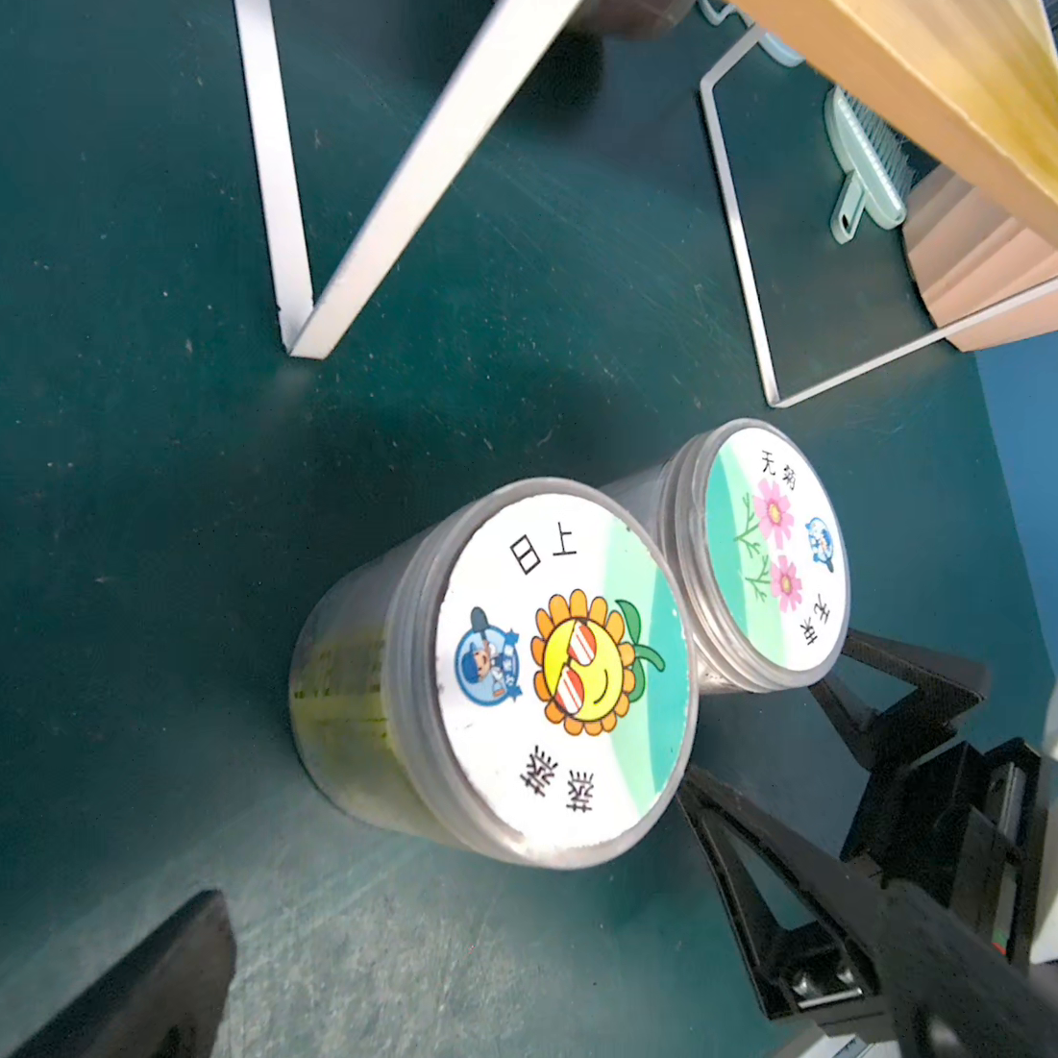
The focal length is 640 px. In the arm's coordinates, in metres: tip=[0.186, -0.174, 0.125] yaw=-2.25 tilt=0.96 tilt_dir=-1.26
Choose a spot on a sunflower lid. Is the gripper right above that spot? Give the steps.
Sunflower lid: at (558, 631)
Going straight down, the gripper lands at: (397, 836)
Gap right in the picture ≈ 0.023 m
Gap up in the picture ≈ 0.039 m
Picture right, in the arm's axes = (cos(yaw), sin(yaw)) = (cos(-2.25), sin(-2.25)) = (-0.628, -0.778)
Picture up, in the arm's axes = (-sin(yaw), cos(yaw)) = (0.778, -0.628)
Move = gap right · picture right + gap up · picture up = 0.023 · (-0.628, -0.778) + 0.039 · (0.778, -0.628) = (0.016, -0.042) m
New position = tip + move = (0.186, -0.174) + (0.016, -0.042) = (0.202, -0.216) m
Distance to move = √(0.016² + (-0.042)²) = 0.045 m
Lined up (within 0.02 m)? 0.045 ≥ 0.02, so no
